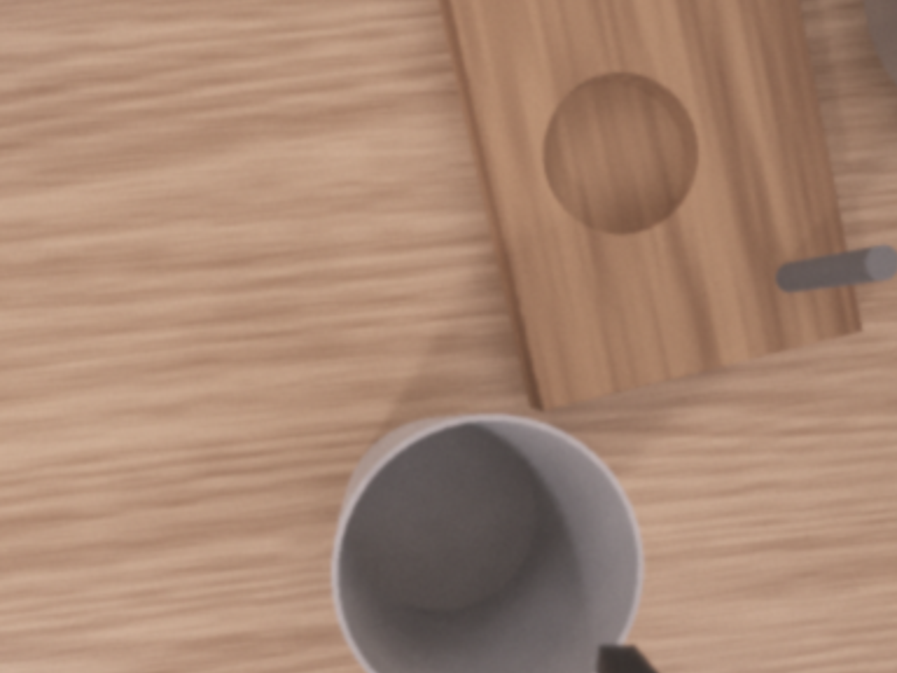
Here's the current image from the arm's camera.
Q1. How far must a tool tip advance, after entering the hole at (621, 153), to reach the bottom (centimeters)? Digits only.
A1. 1

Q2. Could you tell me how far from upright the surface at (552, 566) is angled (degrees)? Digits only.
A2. 5

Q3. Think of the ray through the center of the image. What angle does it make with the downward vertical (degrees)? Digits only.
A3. 9

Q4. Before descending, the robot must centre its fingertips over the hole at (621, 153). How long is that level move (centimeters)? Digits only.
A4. 13

